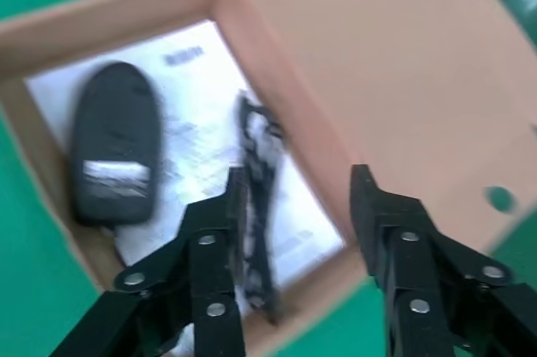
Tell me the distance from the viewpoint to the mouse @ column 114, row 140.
It's about 28.4 cm away.
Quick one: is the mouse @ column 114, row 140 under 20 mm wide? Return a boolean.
False
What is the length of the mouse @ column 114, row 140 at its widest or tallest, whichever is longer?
About 11.3 cm.
